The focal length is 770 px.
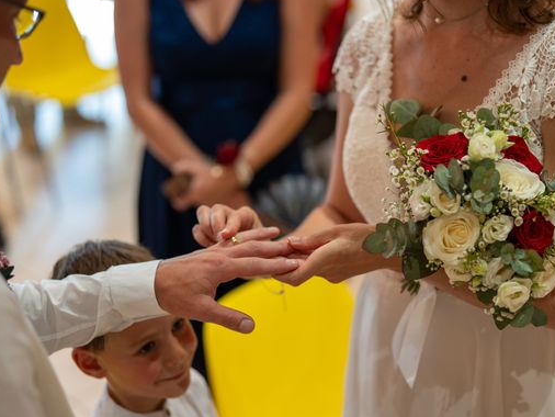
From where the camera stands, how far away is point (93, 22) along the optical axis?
570 centimetres

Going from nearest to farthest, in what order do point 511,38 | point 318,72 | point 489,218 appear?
point 489,218 < point 511,38 < point 318,72

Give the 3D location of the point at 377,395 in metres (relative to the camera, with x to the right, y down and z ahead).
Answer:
(0.20, 0.38, 1.55)

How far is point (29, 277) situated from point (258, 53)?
162cm

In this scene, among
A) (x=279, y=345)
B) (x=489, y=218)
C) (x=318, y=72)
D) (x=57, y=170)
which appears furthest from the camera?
(x=57, y=170)

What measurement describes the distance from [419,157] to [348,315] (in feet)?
2.92

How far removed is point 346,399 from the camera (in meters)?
1.65

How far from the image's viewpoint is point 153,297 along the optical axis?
1258 mm

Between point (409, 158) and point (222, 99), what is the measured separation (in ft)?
4.89

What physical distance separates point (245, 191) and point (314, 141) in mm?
1763

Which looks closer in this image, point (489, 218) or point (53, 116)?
point (489, 218)

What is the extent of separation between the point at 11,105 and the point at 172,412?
4.27 metres

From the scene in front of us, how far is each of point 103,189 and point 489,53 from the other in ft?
13.5

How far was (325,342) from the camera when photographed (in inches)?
77.0

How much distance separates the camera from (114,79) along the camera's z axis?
4626 mm

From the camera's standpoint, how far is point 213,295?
4.16 ft

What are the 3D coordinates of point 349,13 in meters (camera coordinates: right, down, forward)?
(0.44, -1.18, 4.74)

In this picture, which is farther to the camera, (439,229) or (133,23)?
(133,23)

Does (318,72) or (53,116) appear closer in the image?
(318,72)

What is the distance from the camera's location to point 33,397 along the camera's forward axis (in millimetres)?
805

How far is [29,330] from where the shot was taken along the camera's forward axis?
84 cm

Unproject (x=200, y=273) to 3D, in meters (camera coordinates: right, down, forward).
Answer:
(-0.12, 0.11, 1.24)

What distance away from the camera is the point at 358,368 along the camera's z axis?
63.9 inches
